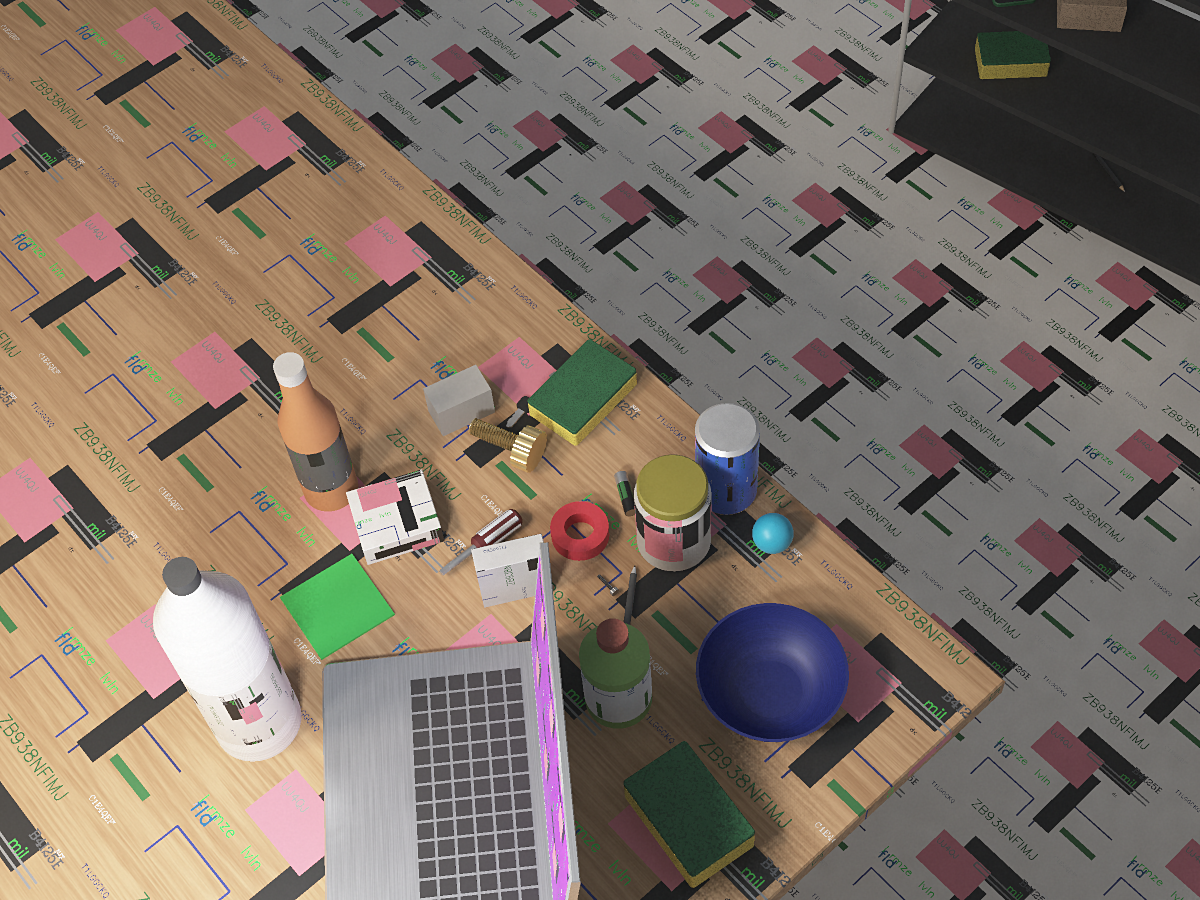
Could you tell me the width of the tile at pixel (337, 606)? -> Roughly 0.09m.
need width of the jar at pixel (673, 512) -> Roughly 0.08m.
